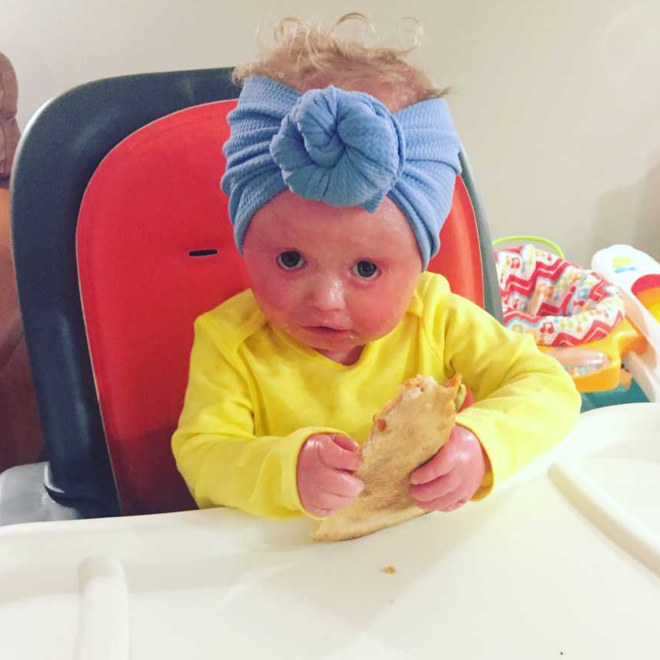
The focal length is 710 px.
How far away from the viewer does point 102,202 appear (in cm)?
77

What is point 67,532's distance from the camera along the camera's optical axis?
2.01ft

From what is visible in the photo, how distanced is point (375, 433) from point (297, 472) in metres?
0.09

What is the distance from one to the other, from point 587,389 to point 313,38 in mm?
1021

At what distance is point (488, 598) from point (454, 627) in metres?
0.04

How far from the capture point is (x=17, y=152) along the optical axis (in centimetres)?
75

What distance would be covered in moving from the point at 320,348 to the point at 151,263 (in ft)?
0.79

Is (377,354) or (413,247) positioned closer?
(413,247)

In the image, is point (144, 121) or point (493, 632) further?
point (144, 121)

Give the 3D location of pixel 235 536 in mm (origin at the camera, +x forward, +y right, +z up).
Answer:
(617, -82, -180)

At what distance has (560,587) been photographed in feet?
1.83

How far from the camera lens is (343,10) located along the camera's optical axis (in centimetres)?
163

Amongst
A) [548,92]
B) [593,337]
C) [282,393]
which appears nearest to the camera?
[282,393]

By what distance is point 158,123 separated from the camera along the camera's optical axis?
2.57ft

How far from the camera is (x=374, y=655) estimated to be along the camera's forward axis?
511 mm

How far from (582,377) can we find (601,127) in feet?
2.71

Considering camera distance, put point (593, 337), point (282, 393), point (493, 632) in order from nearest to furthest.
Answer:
point (493, 632) → point (282, 393) → point (593, 337)

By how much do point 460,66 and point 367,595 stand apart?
149 cm

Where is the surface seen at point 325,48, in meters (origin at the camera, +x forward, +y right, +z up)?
(0.61, 0.00, 0.25)

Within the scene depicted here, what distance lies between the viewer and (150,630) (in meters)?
0.54

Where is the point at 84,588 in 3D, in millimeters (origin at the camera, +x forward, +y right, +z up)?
(578, -200, -211)

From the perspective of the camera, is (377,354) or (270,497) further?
(377,354)

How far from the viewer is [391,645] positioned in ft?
1.71
